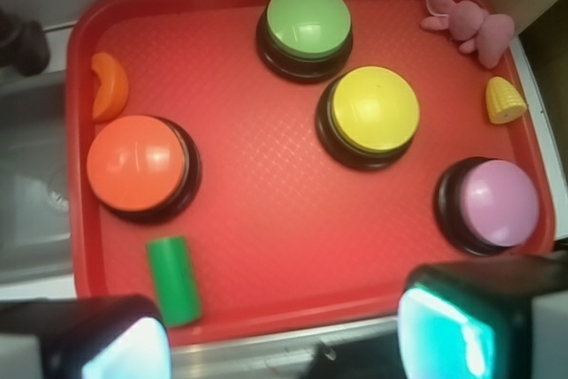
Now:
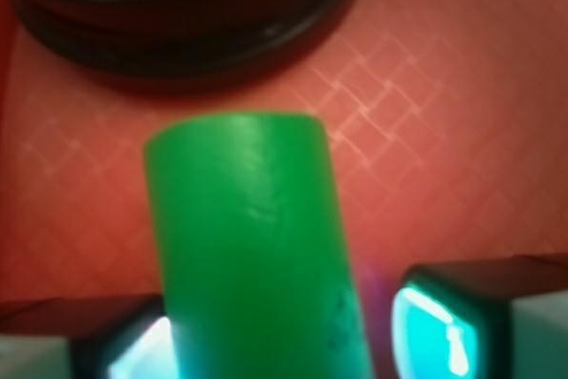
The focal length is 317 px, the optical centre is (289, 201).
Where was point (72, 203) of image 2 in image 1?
[127, 253]
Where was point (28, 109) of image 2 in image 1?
[110, 228]
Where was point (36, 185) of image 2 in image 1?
[115, 249]
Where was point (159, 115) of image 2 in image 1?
[148, 227]
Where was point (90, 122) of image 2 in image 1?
[129, 231]
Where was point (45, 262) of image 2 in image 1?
[120, 269]
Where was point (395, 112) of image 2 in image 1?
[212, 219]
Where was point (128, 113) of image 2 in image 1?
[140, 227]
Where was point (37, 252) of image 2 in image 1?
[118, 267]
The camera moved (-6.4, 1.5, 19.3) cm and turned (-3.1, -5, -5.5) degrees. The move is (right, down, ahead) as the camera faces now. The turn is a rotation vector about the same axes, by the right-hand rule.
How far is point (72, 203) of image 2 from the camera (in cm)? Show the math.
Same point in image 1: (127, 253)
Lens distortion: too large to triangulate
Depth ≈ 6.4 cm
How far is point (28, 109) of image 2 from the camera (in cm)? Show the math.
Same point in image 1: (110, 228)
Lens distortion: too large to triangulate
Depth ≈ 6.5 cm
